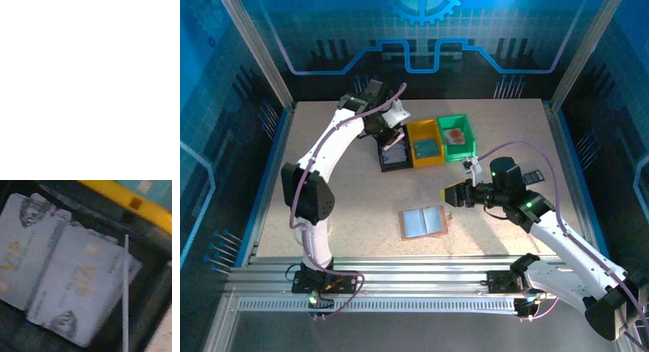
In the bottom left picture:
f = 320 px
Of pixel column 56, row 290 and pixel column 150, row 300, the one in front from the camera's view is pixel column 150, row 300.
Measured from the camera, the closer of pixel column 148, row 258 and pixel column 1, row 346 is pixel column 1, row 346.
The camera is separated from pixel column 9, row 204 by 28 cm.
